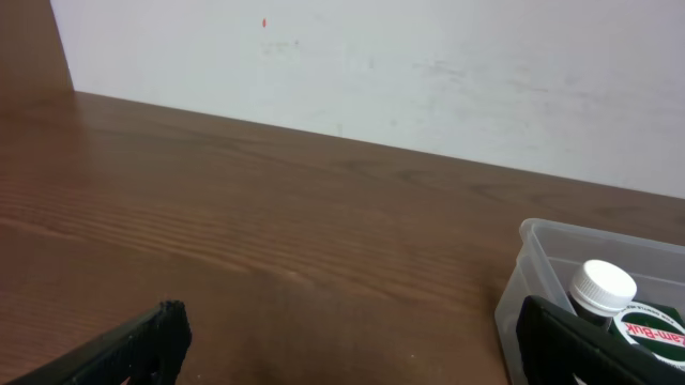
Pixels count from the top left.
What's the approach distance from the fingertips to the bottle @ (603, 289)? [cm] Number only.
8.4
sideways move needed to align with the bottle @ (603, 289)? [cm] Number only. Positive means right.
+15.0
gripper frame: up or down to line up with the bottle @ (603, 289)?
down
